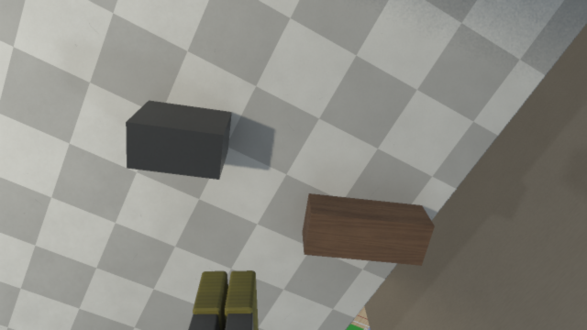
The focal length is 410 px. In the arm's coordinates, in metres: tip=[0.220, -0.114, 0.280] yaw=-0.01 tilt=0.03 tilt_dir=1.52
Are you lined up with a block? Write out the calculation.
Block: pixel (178, 139)
Where the gripper would land: (262, 96)
Error right in the picture: about -0.055 m
Error up in the picture: about -0.015 m
Picture right, in the arm's axes = (cos(yaw), sin(yaw)) = (cos(-0.01), sin(-0.01)) = (1.000, -0.010)
Picture up, in the arm's axes = (-sin(yaw), cos(yaw)) = (0.010, 1.000)
Move = error right * picture right + error up * picture up = -0.055 * (1.000, -0.010) + (-0.015) * (0.010, 1.000) = (-0.055, -0.014) m
New position = tip + move = (0.220, -0.114) + (-0.055, -0.014) = (0.165, -0.128) m
Distance to move = sqrt((-0.055)^2 + (-0.014)^2) = 0.057 m
Lined up (within 0.02 m)? 0.057 >= 0.02, so no
